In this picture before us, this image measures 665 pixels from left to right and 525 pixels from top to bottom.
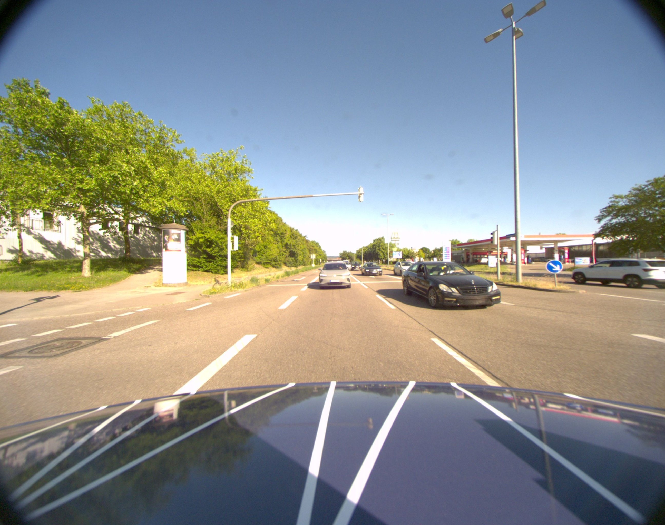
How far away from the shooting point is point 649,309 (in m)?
7.08

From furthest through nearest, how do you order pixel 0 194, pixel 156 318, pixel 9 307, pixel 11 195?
pixel 11 195, pixel 0 194, pixel 9 307, pixel 156 318

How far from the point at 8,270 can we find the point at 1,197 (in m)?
11.0

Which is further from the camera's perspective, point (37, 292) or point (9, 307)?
point (37, 292)

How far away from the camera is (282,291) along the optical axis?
14108 mm

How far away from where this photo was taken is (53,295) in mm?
12641

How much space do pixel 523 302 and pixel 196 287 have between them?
18111 millimetres

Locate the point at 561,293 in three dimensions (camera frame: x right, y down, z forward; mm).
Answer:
(9680, 1200, 9920)

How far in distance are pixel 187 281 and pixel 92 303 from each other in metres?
6.97

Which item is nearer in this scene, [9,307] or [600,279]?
[9,307]

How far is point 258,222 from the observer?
81.1 ft

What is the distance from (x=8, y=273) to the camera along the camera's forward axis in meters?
17.8

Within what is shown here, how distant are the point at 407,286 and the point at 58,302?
15.6 meters

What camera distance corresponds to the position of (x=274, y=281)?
20.9 meters

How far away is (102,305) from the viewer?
1002 centimetres

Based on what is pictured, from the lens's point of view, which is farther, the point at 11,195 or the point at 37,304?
the point at 11,195

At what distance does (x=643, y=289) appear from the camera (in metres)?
12.8

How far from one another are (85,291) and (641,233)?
4045 centimetres

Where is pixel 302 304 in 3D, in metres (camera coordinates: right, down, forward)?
(-1.25, 1.60, 9.45)

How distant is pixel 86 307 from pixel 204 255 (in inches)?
492

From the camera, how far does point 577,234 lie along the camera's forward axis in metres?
45.9

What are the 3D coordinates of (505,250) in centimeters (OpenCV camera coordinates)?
(5492, -467, 7472)

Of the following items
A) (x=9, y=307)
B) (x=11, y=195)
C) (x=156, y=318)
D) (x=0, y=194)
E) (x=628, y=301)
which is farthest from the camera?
(x=11, y=195)
